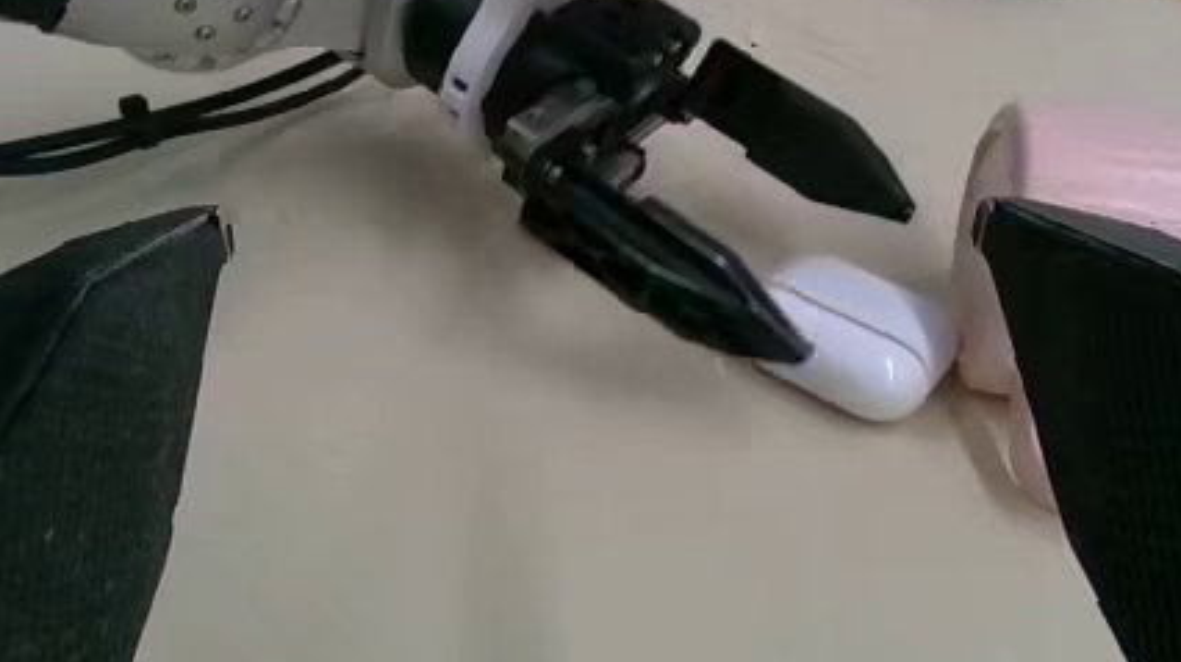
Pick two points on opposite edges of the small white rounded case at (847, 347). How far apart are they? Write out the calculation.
Real size ≈ 3.5 cm
Opposite edges: (824, 399), (879, 278)
Size in the image = √((879 - 824)² + (399 - 278)²) = 133 px
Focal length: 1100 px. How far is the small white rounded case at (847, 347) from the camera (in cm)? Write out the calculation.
Depth = focal length × real size / size in the image = 1100 × 3.5 / 133 = 28.9 cm
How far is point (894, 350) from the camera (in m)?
0.27
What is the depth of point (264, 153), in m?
0.37
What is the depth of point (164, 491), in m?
0.09
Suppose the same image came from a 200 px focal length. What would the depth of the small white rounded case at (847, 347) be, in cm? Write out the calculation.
Depth = focal length × real size / size in the image = 200 × 3.5 / 133 = 5.3 cm
